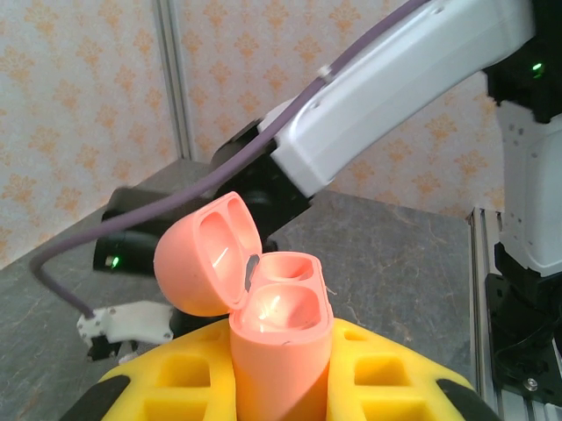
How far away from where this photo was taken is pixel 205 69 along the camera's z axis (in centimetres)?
81.7

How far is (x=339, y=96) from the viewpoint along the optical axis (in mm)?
224

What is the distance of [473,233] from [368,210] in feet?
0.654

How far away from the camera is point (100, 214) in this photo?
2.293 feet

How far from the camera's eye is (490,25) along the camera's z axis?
0.695 feet

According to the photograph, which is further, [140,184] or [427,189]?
[140,184]

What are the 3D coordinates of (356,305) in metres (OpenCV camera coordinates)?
(0.115, 0.137, 0.499)

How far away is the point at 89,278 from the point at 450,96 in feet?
2.307

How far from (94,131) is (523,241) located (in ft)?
2.437

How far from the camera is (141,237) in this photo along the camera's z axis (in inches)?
10.14

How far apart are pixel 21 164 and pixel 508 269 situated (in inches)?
29.49

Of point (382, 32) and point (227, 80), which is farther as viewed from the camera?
point (227, 80)

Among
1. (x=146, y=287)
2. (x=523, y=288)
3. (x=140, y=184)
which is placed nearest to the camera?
(x=523, y=288)

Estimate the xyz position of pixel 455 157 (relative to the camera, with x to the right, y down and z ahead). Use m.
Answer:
(0.356, -0.107, 0.684)

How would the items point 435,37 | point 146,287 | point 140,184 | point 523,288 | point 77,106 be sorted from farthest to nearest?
point 140,184 > point 77,106 > point 146,287 > point 523,288 > point 435,37

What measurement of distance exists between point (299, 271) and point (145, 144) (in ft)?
2.681

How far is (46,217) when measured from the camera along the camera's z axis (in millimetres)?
643

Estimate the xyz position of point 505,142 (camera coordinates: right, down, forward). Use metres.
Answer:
(0.209, -0.063, 0.312)

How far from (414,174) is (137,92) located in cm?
63.9

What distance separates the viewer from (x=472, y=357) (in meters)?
0.430

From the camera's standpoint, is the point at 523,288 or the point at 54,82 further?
the point at 54,82

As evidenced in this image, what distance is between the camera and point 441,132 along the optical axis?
26.45 inches

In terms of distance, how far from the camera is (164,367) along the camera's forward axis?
6.6 cm
